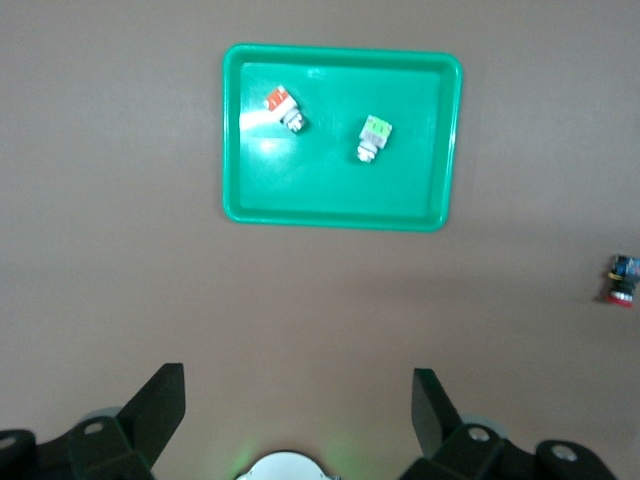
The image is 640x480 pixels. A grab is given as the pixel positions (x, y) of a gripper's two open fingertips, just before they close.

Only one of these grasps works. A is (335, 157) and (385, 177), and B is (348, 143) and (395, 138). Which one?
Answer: B

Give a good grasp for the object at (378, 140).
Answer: [[352, 133], [387, 149]]

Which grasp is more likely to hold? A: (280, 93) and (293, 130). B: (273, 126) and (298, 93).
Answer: B

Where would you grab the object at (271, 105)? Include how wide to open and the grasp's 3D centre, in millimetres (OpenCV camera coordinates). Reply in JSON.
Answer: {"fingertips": [[273, 124], [301, 99]], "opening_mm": 55, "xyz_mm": [-52, -193, 565]}

